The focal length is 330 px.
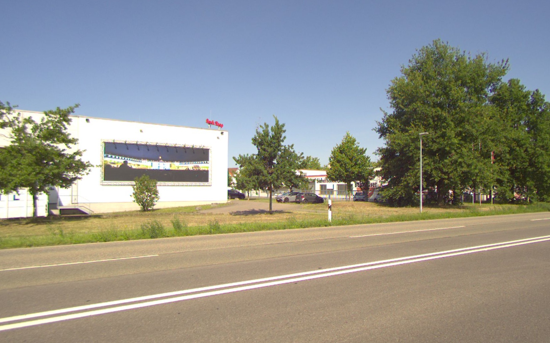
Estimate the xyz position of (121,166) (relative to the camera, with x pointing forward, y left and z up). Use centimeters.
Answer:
(3400, 1604, 51)

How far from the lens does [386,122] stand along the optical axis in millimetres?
36116

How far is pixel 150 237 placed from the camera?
965 cm

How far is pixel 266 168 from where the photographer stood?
2256cm

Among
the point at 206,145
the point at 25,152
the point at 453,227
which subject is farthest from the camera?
the point at 206,145

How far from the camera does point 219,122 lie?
4188 centimetres

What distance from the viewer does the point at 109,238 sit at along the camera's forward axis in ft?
31.5

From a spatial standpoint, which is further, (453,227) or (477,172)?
(477,172)

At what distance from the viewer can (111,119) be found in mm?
33593

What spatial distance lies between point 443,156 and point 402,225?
66.4ft

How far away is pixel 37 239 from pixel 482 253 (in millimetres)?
11052

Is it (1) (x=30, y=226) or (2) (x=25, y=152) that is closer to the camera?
(1) (x=30, y=226)

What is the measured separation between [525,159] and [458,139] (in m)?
18.6

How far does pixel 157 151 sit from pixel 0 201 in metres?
14.7

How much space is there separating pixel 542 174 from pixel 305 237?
3968 centimetres

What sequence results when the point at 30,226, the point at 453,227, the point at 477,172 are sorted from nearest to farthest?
the point at 453,227
the point at 30,226
the point at 477,172

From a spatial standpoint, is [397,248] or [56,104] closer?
[397,248]

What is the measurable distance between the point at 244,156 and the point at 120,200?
17605 millimetres

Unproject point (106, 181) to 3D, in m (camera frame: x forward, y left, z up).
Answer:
(33.06, 17.19, -0.93)

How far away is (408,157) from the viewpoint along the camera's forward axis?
3203cm

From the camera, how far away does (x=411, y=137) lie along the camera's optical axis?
1225 inches

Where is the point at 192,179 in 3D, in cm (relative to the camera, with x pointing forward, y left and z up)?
(3796, 960, -86)

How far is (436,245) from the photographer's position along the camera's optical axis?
7981 mm
